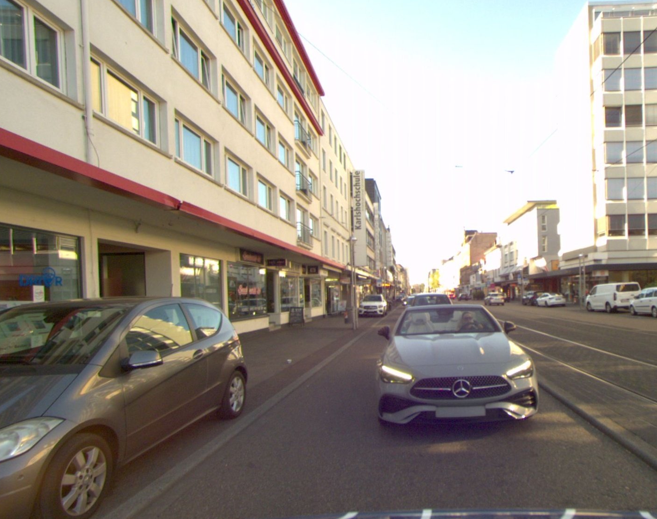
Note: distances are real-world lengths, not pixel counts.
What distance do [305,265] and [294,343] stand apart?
9.20 metres

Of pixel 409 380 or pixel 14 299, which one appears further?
pixel 14 299

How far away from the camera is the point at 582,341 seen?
1091 centimetres

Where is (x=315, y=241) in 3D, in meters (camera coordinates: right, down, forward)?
(-0.49, -1.10, 28.57)

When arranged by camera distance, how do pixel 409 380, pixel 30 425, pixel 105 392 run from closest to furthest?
1. pixel 30 425
2. pixel 105 392
3. pixel 409 380

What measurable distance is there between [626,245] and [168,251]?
35862 mm

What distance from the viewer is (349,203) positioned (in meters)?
43.4

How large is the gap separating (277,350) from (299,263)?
10.2 m

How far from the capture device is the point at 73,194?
25.7 ft

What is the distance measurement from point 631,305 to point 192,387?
25143mm

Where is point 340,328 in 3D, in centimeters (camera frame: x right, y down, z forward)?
(76, 344, 2113)

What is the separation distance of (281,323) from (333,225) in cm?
1524

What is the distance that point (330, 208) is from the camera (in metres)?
34.0

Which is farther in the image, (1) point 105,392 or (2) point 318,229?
(2) point 318,229

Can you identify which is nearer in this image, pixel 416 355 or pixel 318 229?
pixel 416 355

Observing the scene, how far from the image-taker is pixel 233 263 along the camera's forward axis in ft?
53.6

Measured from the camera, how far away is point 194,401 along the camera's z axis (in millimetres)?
4791

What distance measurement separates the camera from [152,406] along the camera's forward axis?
415 cm

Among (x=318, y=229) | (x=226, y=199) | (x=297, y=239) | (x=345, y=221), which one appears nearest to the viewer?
(x=226, y=199)

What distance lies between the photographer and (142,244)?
11.5 m

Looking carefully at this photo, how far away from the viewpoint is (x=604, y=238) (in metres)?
33.5

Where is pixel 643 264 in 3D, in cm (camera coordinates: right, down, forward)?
(2629, 18, 3055)

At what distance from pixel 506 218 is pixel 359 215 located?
39486 millimetres
